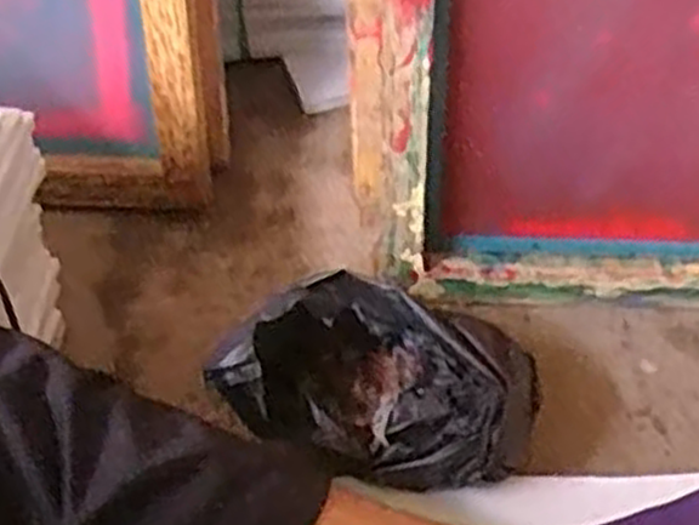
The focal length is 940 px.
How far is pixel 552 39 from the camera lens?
63.6 centimetres

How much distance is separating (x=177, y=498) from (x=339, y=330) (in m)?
0.184

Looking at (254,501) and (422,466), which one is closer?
(254,501)

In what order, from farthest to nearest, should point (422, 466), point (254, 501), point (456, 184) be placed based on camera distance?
point (456, 184) > point (422, 466) > point (254, 501)

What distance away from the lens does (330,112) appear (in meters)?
0.929

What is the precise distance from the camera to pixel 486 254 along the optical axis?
2.473 feet

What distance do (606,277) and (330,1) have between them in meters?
0.403

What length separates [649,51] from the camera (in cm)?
63.6

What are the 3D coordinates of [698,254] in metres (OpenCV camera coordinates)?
(0.281, -0.007, 0.743)

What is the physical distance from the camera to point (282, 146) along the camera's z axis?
0.888 m

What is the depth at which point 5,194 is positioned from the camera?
61.3cm

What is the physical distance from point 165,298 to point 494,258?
10.84 inches

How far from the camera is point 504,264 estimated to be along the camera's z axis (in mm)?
755

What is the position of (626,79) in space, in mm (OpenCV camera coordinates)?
(196, -130, 653)

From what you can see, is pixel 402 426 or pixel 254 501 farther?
pixel 402 426

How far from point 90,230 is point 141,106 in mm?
146

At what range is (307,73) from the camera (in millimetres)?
967

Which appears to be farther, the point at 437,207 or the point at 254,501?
the point at 437,207

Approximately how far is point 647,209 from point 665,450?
0.184 metres

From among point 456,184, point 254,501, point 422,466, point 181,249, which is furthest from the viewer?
point 181,249

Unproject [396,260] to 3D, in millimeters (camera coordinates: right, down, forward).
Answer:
(37, -2, 742)

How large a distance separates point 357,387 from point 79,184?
0.323 meters

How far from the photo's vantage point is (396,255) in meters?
0.741
